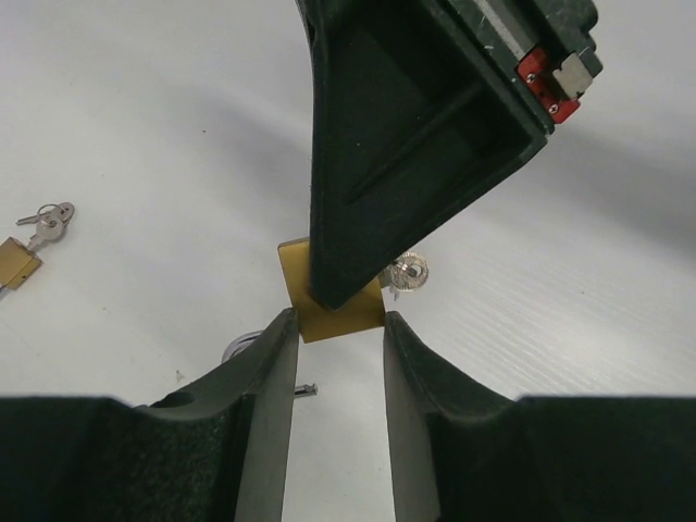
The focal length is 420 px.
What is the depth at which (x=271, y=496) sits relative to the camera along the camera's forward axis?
9.7 centimetres

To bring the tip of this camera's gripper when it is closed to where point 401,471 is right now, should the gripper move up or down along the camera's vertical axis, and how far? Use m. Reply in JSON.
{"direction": "down", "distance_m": 0.031}

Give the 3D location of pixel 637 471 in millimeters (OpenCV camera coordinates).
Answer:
(21, 15, 30)

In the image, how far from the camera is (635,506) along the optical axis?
0.095 feet

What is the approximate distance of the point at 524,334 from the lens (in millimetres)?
248

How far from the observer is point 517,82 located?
101mm

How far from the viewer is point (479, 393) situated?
0.260 feet

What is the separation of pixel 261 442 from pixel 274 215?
0.736 ft

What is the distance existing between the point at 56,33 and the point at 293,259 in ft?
1.39

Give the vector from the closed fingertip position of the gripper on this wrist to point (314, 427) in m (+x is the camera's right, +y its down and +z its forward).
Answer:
(-0.016, 0.072, 0.089)

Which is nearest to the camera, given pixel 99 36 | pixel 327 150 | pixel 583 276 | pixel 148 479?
pixel 148 479

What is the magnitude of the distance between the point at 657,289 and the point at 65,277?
385 millimetres

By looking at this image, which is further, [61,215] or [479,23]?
[61,215]

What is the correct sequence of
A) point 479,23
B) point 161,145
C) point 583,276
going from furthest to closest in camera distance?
point 161,145 > point 583,276 > point 479,23

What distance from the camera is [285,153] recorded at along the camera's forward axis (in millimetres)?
315

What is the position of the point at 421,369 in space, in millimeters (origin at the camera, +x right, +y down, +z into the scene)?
(16, 22, 93)

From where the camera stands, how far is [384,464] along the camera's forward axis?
0.746 feet

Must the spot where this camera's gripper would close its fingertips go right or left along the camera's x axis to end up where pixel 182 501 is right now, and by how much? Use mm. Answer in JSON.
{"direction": "left", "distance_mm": 18}

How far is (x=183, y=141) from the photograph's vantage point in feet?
1.08

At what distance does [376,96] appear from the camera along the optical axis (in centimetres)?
11.1

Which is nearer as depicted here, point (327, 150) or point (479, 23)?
point (479, 23)

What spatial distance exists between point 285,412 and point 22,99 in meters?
0.41

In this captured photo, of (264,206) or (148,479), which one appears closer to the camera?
(148,479)

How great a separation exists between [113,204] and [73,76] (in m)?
0.15

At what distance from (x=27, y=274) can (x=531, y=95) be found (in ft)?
1.09

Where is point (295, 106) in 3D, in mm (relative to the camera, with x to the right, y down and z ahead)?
(-44, -127, 333)

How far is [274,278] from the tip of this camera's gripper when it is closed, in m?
0.14
